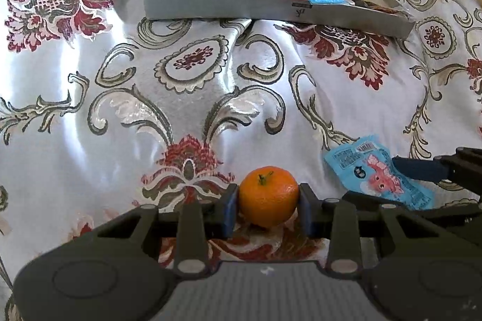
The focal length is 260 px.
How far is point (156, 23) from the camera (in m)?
0.249
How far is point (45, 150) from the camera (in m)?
0.128
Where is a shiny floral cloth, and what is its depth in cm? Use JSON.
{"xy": [114, 110], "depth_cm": 17.5}
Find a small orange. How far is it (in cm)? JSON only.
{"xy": [269, 193], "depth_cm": 13.3}
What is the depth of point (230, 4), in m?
0.247
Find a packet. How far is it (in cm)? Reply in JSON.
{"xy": [362, 164], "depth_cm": 20.0}
